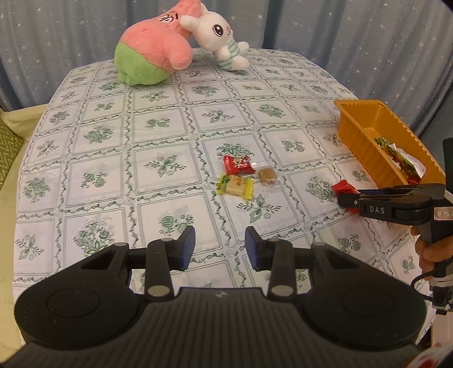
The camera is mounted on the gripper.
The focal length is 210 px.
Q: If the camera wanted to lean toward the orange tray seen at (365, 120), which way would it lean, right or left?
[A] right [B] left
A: [A] right
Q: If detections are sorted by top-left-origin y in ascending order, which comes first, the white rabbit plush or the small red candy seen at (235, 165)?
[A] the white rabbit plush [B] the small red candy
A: [A] the white rabbit plush
